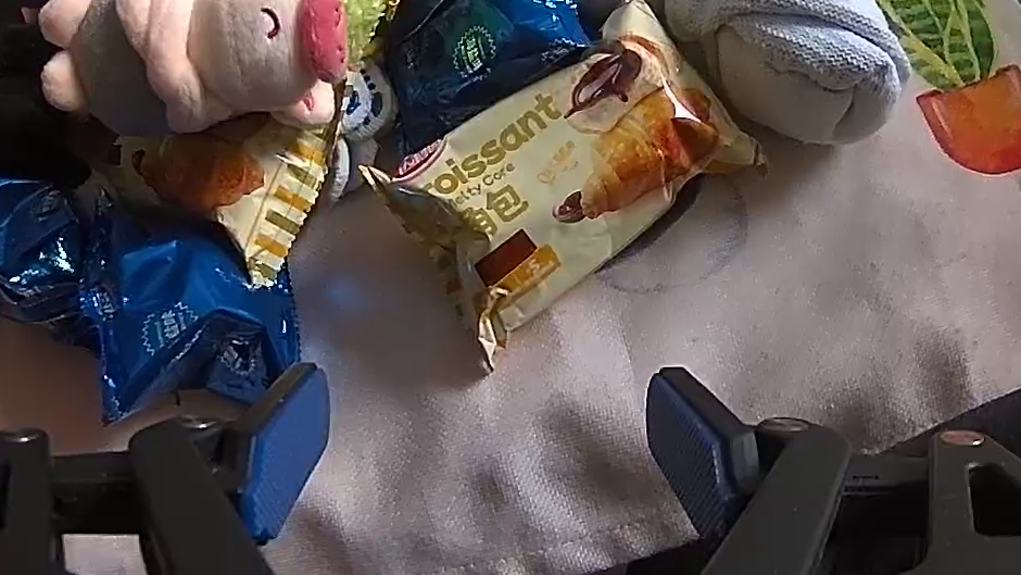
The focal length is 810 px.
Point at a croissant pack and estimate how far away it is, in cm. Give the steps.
Location: (534, 191)
Opposite edges: (435, 260), (701, 82)
Span in pixels = √((701 − 435)² + (260 − 82)²) = 320 px
Real span ≈ 10.5 cm
Depth = focal length × real span ÷ span in pixels = 810 × 10.5 ÷ 320 = 26.6 cm
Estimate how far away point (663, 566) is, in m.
0.237
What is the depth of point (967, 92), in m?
0.277
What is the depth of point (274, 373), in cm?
26.3
